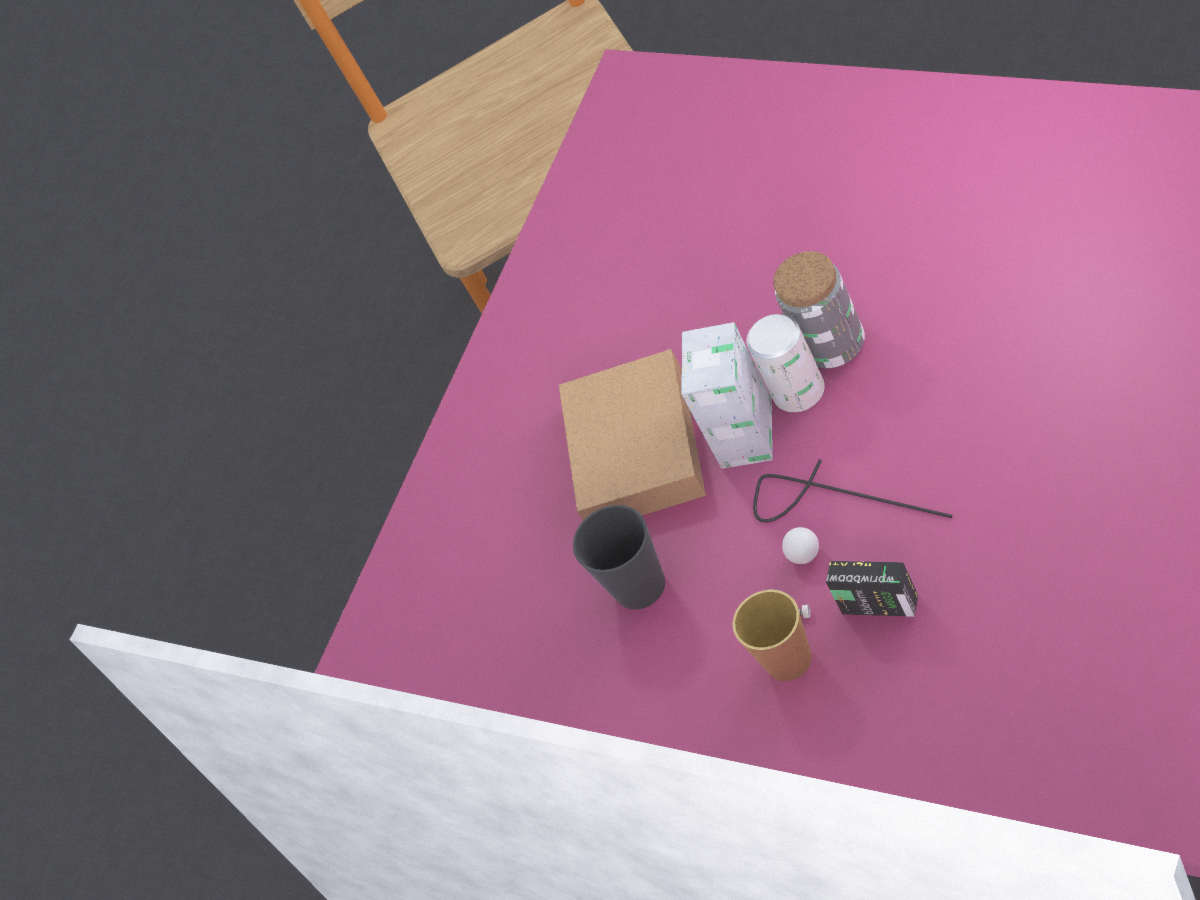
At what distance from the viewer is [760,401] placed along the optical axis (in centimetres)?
310.7

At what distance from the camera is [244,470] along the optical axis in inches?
179.70

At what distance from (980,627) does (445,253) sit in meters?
1.429

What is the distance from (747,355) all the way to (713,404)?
9.3 cm

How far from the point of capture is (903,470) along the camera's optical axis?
3045 mm

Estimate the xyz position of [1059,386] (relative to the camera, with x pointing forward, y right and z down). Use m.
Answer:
(3.038, 0.541, -0.075)

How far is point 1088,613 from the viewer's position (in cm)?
285.7

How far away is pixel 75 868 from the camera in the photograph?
13.791 ft

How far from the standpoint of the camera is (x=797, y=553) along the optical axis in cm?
298.9

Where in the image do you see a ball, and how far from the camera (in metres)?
(800, 545), 2.987 metres

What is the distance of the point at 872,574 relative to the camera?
289.0 cm

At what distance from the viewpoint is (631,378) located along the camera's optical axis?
3199 mm

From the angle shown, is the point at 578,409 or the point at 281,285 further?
the point at 281,285

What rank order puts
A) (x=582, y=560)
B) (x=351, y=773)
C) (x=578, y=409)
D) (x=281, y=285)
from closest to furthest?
1. (x=351, y=773)
2. (x=582, y=560)
3. (x=578, y=409)
4. (x=281, y=285)

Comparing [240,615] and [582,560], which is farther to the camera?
[240,615]

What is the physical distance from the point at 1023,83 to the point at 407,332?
1598 mm

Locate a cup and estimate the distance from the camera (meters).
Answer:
[620, 555], 3.076 meters

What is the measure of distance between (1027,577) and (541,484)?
25.26 inches

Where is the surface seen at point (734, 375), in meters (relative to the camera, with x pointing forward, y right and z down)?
(3.000, 0.156, -0.087)
